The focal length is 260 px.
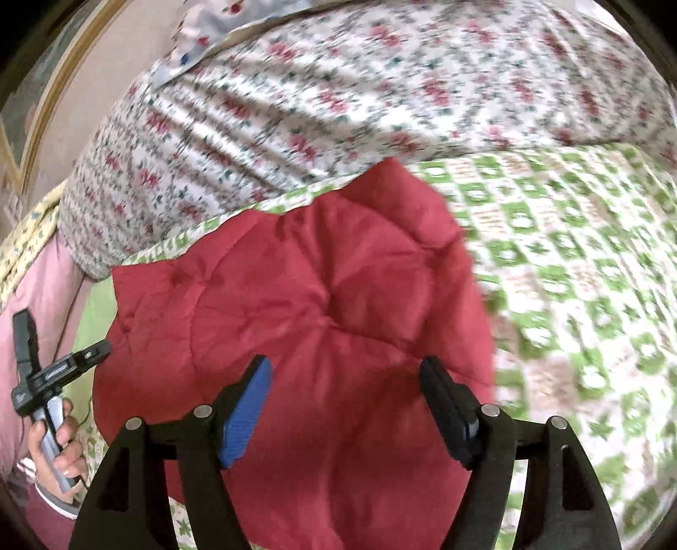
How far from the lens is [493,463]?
4.8 cm

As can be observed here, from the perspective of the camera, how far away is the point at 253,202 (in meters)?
0.38

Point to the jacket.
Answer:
[317,296]

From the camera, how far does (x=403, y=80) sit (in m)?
0.26

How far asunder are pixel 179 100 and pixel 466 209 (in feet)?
1.40

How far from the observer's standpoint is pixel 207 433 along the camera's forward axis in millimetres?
62

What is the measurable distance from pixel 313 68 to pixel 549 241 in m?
0.35

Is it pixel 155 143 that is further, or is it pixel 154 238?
pixel 154 238

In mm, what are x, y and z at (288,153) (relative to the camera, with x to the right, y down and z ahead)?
(-78, -195, 331)

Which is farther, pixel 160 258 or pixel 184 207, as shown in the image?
pixel 160 258

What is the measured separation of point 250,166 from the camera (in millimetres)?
339

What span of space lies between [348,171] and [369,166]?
3.0cm

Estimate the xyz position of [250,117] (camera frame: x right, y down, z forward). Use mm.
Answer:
(-131, -241, 290)

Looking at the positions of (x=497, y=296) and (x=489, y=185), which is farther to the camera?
(x=489, y=185)

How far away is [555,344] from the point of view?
148 mm

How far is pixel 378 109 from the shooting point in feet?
0.92

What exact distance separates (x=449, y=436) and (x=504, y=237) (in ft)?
0.77

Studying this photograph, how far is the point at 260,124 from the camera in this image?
299 millimetres
